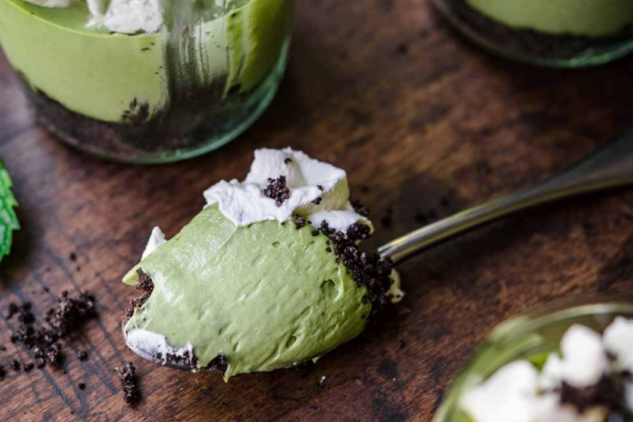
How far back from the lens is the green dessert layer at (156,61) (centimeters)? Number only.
30.2
